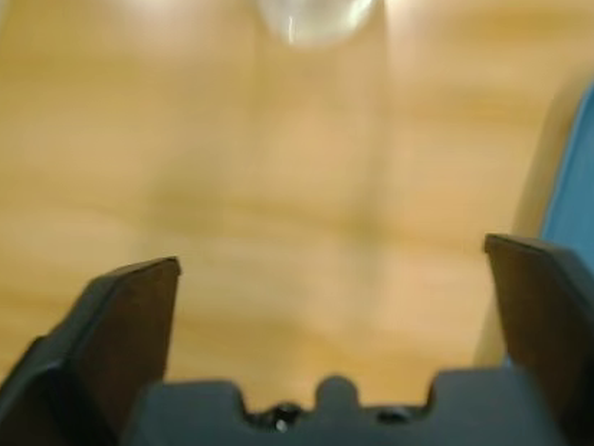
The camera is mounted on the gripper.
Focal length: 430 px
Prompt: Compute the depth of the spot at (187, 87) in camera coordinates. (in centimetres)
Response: About 25 cm.

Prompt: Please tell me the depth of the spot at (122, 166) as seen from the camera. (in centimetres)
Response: About 25 cm.

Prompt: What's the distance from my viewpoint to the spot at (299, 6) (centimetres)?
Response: About 25 cm.

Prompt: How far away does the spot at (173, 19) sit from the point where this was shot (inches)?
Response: About 10 in.

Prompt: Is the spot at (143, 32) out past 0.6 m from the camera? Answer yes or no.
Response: No.

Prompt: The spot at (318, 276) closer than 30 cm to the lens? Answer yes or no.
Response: Yes.

